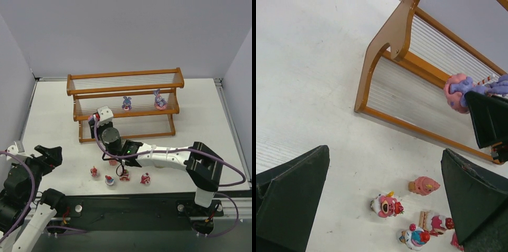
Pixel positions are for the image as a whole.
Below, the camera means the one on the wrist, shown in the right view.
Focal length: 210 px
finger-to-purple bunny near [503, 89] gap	14.6 in
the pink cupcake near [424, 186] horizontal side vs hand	Right
